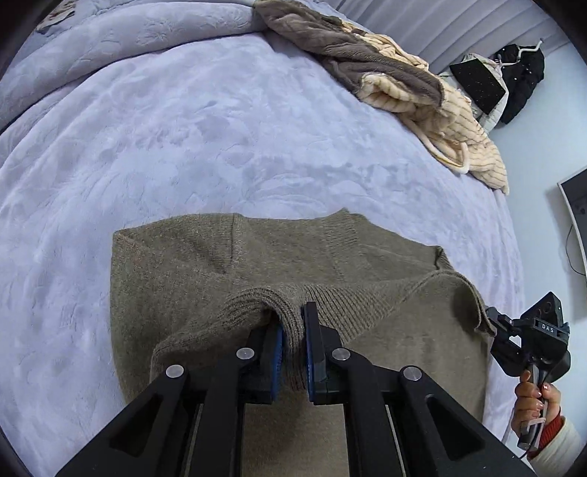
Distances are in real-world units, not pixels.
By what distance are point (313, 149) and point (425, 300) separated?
0.19m

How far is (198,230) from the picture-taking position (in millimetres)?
142

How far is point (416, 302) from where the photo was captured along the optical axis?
0.639 ft

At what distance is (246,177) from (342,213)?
8.8cm

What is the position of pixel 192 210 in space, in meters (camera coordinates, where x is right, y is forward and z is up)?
(-0.071, 0.148, 0.020)

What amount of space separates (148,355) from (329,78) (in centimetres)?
40.7

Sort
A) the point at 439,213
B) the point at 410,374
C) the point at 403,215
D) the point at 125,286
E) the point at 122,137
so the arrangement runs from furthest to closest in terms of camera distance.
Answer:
the point at 439,213 > the point at 403,215 > the point at 122,137 > the point at 125,286 > the point at 410,374

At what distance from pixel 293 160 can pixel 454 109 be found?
31.8cm

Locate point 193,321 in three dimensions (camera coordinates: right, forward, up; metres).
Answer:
(-0.059, 0.119, -0.048)

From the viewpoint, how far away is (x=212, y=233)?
146mm

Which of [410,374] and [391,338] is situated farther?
[391,338]

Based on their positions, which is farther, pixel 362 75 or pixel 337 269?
pixel 362 75

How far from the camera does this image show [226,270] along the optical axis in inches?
5.61

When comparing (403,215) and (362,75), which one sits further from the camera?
(362,75)

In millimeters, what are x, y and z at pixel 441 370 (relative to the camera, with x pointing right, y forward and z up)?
(158, 174, -139)

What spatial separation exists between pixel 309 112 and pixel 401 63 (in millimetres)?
201

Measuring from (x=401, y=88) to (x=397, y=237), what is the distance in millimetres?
255

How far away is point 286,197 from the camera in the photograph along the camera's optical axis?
0.18 m

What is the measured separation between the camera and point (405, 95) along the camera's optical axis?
280 mm

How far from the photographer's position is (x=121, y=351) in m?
0.09

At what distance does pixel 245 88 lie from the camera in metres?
0.21

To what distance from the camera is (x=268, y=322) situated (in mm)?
100

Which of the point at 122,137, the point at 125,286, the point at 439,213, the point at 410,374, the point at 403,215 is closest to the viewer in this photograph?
the point at 410,374
